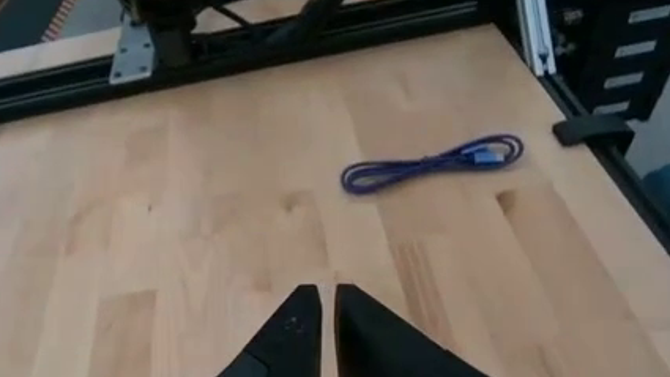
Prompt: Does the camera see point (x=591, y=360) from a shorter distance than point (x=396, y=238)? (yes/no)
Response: yes

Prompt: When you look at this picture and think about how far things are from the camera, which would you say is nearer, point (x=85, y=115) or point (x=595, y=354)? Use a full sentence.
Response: Of point (x=85, y=115) and point (x=595, y=354), the camera is closer to point (x=595, y=354).

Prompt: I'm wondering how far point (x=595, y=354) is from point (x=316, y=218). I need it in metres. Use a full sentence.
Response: A straight line from point (x=316, y=218) to point (x=595, y=354) would be 0.219 m long.

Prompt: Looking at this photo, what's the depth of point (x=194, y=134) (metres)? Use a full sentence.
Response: By my estimate, point (x=194, y=134) is 0.524 m from the camera.

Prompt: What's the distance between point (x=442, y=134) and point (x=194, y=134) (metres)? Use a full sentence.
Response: Point (x=442, y=134) and point (x=194, y=134) are 0.245 m apart.

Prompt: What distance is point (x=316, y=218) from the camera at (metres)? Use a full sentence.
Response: Point (x=316, y=218) sits 0.429 m from the camera.

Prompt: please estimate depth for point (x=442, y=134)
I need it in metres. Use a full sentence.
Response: Relative to the camera, point (x=442, y=134) sits at a depth of 0.486 m.

